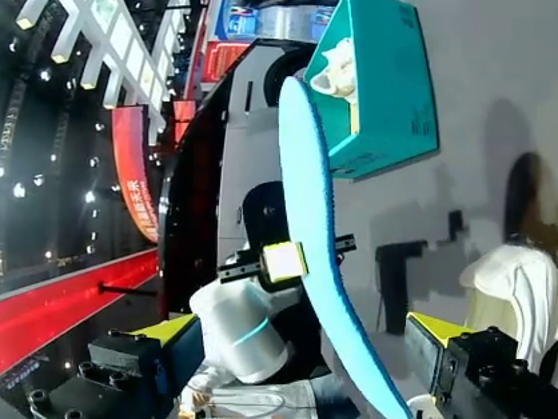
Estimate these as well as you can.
How much further from the camera does pixel (x=120, y=147) appear to be than pixel (x=473, y=55)? Give it in feet.
18.1 feet

Estimate the distance from the camera to pixel (x=243, y=192). Give it in feet.
8.7 feet

distance from camera to pixel (x=132, y=304)? Give it in feet.
19.9 feet

